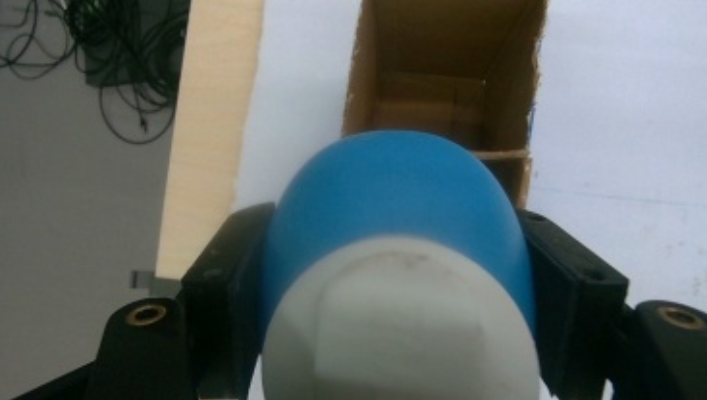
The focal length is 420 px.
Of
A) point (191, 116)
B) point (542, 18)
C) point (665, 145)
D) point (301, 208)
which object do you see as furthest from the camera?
point (191, 116)

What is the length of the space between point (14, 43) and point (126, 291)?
2.766ft

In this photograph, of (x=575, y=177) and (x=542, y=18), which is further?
(x=575, y=177)

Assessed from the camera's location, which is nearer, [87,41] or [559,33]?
[559,33]

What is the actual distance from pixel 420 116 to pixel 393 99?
0.03m

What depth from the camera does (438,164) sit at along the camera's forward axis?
0.278ft

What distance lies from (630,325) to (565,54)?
1.194 feet

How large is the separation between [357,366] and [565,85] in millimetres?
384

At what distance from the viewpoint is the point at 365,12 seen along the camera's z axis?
228 mm

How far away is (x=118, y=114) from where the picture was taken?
3.782 feet

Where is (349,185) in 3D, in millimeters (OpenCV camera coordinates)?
(-1, -3, 81)

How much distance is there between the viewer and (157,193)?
1.12m

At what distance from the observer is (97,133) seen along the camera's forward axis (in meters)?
1.16

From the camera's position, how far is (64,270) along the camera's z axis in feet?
3.75

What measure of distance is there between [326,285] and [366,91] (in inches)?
9.34

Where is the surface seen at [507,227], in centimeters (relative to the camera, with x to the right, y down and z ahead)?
(3.1, 0.6, 8.4)

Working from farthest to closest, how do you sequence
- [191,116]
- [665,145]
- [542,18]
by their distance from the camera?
[191,116] → [665,145] → [542,18]

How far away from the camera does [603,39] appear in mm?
370

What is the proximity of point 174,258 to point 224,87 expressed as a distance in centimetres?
17.7

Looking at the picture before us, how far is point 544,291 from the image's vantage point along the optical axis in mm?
83

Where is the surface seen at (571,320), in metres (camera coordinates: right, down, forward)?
(0.039, 0.022, 0.075)

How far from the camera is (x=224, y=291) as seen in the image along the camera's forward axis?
0.07 m

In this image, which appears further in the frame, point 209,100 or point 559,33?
point 209,100
